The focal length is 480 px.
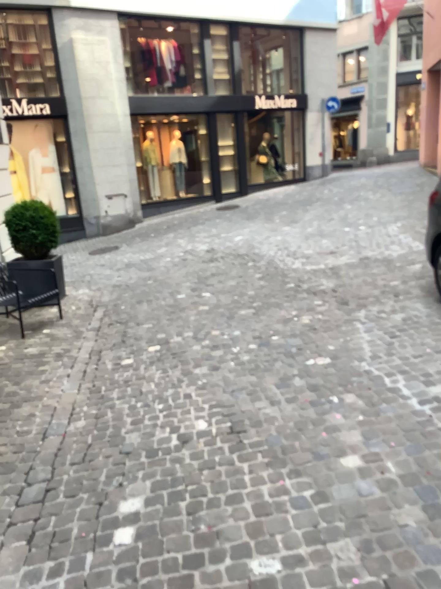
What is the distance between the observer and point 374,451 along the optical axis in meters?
2.41

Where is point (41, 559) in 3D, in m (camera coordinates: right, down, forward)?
(-0.75, 1.14, 2.03)

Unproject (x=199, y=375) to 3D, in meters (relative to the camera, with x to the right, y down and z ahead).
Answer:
(-0.15, 0.66, 3.65)

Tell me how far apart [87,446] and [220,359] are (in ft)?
4.42

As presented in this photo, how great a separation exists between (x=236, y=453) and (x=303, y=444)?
0.36 metres

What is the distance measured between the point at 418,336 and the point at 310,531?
225cm

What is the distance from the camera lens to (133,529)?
83.5 inches

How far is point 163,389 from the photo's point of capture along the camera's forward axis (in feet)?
11.5

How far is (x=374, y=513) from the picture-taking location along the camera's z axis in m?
2.01

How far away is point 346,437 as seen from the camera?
2568 millimetres

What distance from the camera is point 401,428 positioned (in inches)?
101

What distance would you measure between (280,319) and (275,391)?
148 cm

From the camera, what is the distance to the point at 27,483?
2.59m

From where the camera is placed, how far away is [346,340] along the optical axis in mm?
3912

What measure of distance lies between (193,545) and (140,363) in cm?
221

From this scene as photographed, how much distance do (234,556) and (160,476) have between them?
699mm

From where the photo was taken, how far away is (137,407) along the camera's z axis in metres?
3.28

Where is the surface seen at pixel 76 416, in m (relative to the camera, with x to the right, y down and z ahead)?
(-0.98, 0.87, 3.28)
